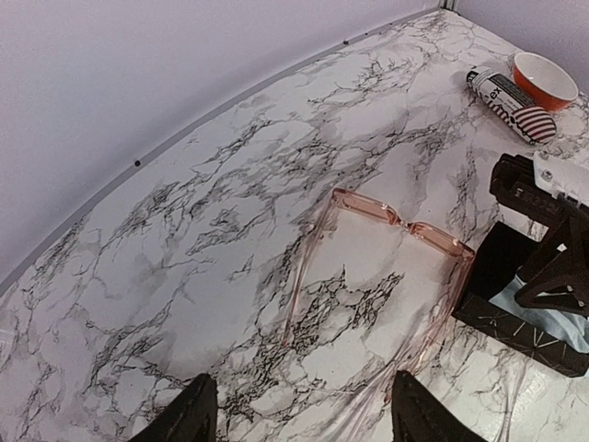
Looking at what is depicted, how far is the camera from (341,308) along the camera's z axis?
27.5 centimetres

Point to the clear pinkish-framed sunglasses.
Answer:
[405, 226]

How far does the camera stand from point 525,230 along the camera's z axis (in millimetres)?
287

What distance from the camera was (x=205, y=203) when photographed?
0.34m

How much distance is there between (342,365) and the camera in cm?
25.2

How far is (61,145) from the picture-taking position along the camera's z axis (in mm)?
300

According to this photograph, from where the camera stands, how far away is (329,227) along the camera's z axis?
1.029 feet

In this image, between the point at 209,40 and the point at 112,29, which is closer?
the point at 112,29

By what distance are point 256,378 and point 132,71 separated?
36.6 cm

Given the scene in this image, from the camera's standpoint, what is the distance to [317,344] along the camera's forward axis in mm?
262

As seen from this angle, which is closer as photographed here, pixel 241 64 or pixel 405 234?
pixel 405 234

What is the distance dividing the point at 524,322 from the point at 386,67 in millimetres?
401

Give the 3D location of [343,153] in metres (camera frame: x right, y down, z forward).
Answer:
(0.051, -0.087, 0.356)

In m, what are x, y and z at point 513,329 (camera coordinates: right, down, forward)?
(0.187, 0.089, 0.218)

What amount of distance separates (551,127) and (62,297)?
2.216 ft

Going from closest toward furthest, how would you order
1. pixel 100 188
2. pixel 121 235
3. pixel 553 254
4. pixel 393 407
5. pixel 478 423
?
pixel 393 407 → pixel 553 254 → pixel 478 423 → pixel 121 235 → pixel 100 188

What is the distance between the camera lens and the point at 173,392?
25.0 cm

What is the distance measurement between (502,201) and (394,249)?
0.461ft
